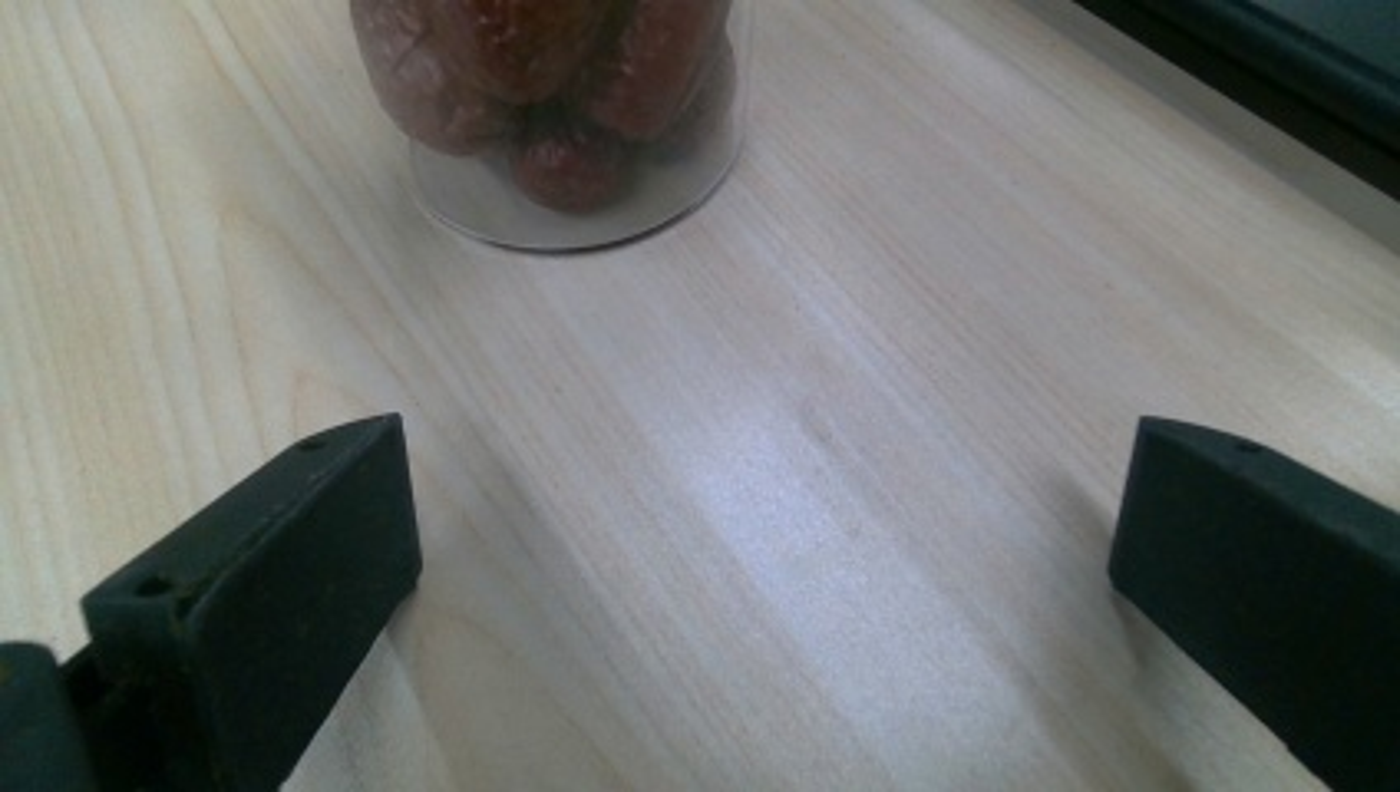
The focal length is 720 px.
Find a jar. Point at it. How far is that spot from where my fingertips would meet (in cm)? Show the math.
Where the fingertips would meet: at (755, 437), depth ≈ 11.2 cm
Jar: at (562, 103), depth ≈ 10.0 cm
Ahead = object depth - fingertip depth = 10.0 - 11.2 = -1.2 cm
Right of the fingertips ≈ -2.8 cm
Down from the fingertips ≈ -4.7 cm
Straight-line distance = √(ahead² + right² + down²) = √((-1.2)² + (-2.8)² + (-4.7)²) = 5.6 cm
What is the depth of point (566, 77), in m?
0.095
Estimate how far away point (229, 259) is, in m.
0.120
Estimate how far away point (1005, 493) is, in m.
0.101
